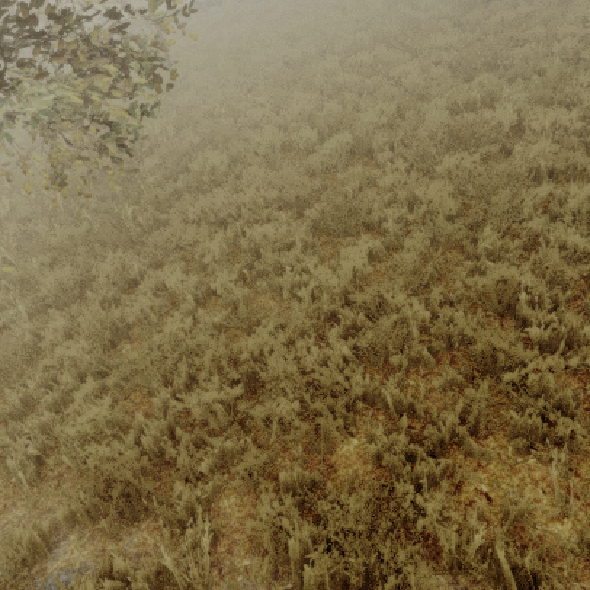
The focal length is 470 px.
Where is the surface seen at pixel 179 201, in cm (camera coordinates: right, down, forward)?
(-200, -162, 772)

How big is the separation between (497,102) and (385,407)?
6286 millimetres

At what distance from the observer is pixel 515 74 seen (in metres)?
9.08

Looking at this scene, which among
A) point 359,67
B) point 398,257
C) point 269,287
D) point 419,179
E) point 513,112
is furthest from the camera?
point 359,67

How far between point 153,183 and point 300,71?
243 inches

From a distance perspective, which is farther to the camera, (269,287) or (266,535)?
(269,287)

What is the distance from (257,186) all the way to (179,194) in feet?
6.31

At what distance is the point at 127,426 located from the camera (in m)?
4.73

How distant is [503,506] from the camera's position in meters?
3.58

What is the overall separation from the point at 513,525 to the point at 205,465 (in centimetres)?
240

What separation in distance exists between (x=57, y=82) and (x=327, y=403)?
4889 millimetres

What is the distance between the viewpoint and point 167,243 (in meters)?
6.75

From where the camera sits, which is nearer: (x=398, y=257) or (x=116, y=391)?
(x=116, y=391)

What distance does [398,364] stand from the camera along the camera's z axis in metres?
4.66

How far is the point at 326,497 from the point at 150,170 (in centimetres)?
699

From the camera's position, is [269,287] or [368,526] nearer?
[368,526]

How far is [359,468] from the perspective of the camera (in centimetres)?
412

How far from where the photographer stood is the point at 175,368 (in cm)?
495

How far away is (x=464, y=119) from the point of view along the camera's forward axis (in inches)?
275

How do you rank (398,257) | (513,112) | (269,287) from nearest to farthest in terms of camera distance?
1. (398,257)
2. (269,287)
3. (513,112)

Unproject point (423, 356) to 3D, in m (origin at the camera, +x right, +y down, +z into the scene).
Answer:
(1.21, 0.57, 4.66)

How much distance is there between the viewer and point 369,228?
6.60m

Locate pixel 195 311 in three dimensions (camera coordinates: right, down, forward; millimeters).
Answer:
(-1291, 199, 5873)
